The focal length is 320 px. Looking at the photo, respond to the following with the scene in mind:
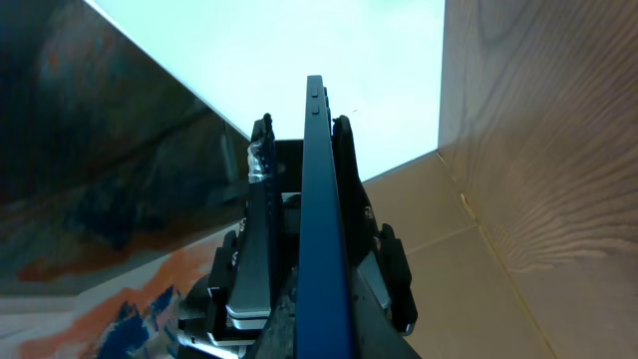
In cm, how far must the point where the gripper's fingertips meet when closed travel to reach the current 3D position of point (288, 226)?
8.3

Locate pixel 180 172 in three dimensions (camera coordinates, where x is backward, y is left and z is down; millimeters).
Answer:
(-995, 416, -18)

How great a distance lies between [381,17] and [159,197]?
0.853m

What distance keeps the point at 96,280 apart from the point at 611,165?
4.235 feet

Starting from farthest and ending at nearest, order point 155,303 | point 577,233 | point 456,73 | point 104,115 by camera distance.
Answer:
1. point 155,303
2. point 104,115
3. point 456,73
4. point 577,233

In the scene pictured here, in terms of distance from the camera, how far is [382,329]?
2.46 inches

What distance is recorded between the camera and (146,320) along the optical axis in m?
0.948

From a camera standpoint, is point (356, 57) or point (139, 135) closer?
point (356, 57)

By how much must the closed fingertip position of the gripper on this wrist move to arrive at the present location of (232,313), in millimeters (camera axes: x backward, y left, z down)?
(-42, 35, 23)

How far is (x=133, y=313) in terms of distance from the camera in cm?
97.2

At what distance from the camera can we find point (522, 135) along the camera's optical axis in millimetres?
387

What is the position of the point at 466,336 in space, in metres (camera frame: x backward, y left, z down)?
(-0.728, -0.341, 0.360)

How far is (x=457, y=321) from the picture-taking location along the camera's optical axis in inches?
29.29

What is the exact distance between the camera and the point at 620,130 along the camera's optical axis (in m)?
0.243

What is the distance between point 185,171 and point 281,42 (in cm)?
69.7

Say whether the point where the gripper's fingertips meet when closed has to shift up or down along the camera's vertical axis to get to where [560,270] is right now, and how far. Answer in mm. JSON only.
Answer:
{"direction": "down", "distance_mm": 96}

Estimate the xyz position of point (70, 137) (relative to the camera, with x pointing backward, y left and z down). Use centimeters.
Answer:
(-85.9, 65.9, -11.0)

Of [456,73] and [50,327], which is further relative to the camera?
[50,327]

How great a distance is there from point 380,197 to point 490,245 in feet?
0.960

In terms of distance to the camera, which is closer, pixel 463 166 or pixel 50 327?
pixel 463 166

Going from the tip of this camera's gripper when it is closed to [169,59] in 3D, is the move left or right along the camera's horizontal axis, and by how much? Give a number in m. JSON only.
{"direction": "left", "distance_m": 0.176}

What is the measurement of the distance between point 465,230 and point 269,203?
0.789m

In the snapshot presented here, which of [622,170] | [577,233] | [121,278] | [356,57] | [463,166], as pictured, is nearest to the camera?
[622,170]

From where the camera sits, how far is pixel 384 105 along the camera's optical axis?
616 mm

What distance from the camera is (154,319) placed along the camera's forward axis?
93.9 centimetres

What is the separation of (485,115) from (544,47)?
0.193 meters

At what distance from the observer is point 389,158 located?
847 millimetres
